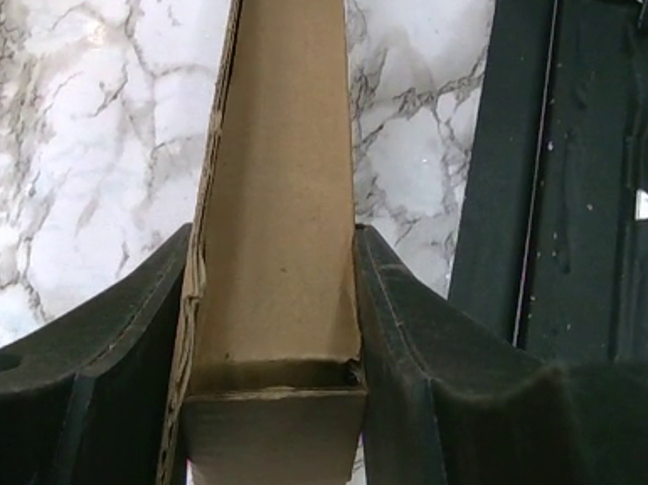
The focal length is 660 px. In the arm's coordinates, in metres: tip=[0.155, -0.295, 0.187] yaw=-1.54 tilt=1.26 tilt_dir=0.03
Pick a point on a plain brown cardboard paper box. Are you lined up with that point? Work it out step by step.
Plain brown cardboard paper box: at (286, 167)
Going straight down, the gripper lands at: (279, 241)
Gap right in the picture ≈ 0.002 m
Gap up in the picture ≈ 0.015 m
Picture right, in the arm's axes = (cos(yaw), sin(yaw)) = (cos(-1.54), sin(-1.54)) = (0.031, -1.000)
Picture up, in the arm's axes = (-sin(yaw), cos(yaw)) = (1.000, 0.031)
Move = gap right × picture right + gap up × picture up = 0.002 × (0.031, -1.000) + 0.015 × (1.000, 0.031) = (0.015, -0.002) m
Target = tip + move = (0.155, -0.295) + (0.015, -0.002) = (0.170, -0.297) m
Length of the move = √(0.015² + (-0.002)²) = 0.015 m
Lined up (within 0.02 m)? 0.015 < 0.02, so yes
